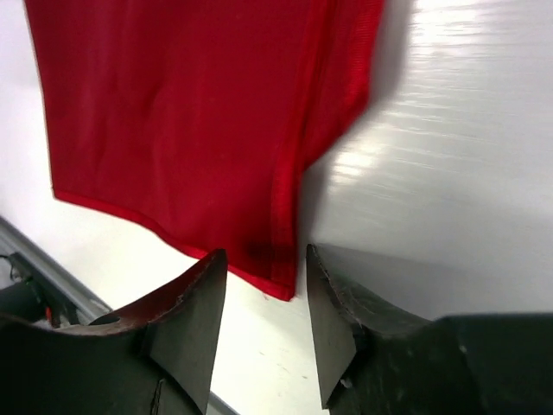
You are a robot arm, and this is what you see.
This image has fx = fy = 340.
Query: Camera-to-spot at <232, 331> range? In inches, please.
Result: 8.1 in
Query: How distant is the spot at <472, 273> from the spot at <256, 208>? In inches, please.
Result: 3.5 in
Query: How much is the distance from the spot at <32, 286> to the spot at <169, 311>? In inches, please.
Result: 19.7 in
Query: I'd like the distance from the camera to the spot at <32, 286>. In inches, please.
Result: 18.2 in
Query: Work out how far the spot at <256, 208> is from the camera's viewpoint. In inches, please.
Result: 6.1 in
